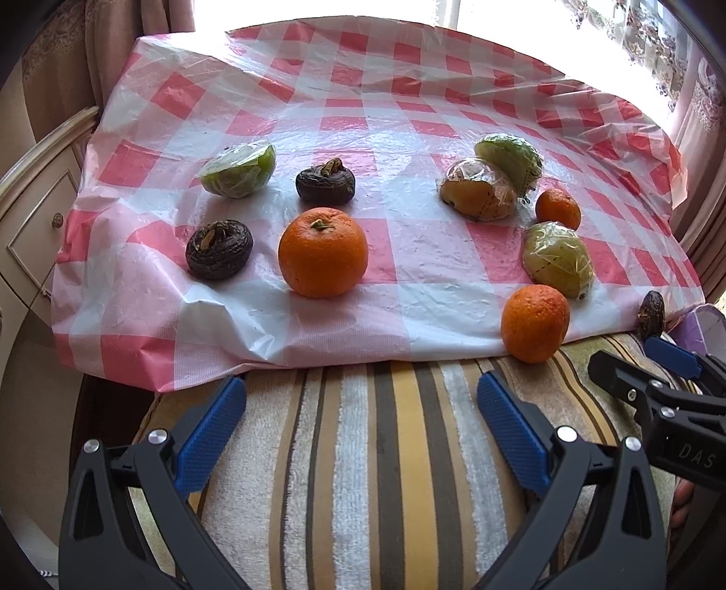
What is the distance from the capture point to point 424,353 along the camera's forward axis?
0.12 m

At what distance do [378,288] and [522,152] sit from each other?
152mm

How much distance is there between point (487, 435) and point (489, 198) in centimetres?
15.3

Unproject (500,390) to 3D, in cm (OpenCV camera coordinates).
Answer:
(5.3, 3.5, 9.3)

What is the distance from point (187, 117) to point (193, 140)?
40 mm

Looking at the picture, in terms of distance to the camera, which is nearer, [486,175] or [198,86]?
[486,175]

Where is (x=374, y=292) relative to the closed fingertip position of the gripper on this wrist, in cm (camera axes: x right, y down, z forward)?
(0.7, -3.8, 1.5)

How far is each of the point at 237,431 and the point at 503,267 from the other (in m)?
0.17

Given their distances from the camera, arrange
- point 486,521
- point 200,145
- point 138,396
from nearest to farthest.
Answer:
1. point 486,521
2. point 138,396
3. point 200,145

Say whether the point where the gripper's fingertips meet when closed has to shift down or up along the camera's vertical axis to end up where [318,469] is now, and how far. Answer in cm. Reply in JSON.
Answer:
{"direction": "down", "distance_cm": 2.8}

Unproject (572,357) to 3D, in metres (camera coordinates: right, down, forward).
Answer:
(0.119, 0.033, 0.123)

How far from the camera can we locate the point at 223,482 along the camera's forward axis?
0.08 metres

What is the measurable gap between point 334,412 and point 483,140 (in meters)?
0.22

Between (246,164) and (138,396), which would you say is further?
(246,164)

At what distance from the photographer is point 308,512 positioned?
76 mm

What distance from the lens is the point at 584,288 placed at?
0.470ft

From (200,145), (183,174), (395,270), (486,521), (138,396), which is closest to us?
(486,521)

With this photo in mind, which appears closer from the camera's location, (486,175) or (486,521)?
(486,521)

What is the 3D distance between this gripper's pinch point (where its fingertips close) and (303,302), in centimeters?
4.4

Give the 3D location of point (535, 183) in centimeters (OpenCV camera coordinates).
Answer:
(13.9, -9.2, 17.9)

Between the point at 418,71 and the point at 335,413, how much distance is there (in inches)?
23.51

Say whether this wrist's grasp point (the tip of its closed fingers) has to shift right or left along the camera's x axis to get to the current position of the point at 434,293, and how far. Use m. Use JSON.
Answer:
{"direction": "right", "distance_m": 0.039}

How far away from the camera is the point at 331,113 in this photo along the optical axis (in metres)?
0.32

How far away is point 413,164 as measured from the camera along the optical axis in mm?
230

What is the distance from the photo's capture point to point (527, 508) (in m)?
0.07

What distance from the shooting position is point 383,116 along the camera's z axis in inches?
12.44

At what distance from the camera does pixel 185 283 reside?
0.399 feet
